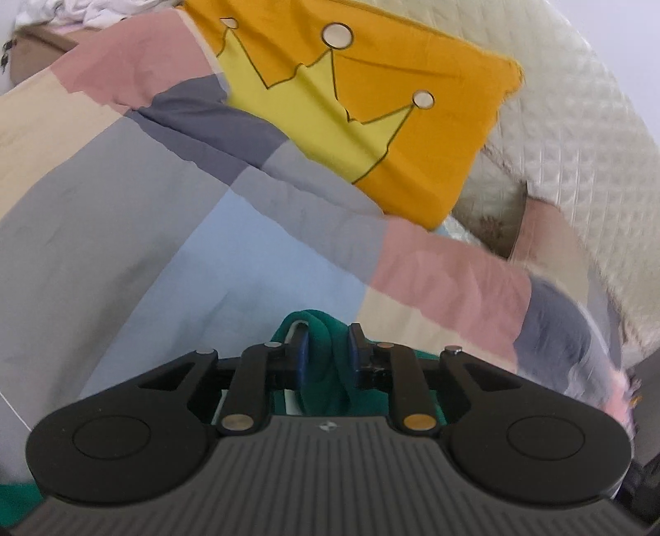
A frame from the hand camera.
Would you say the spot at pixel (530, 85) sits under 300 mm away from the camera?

No

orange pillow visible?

Yes

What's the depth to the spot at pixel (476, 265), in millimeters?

The spot at pixel (476, 265) sits about 418 mm away.

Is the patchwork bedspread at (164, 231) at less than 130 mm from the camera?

No

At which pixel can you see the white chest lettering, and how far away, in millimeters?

I don't see the white chest lettering anywhere in the frame.

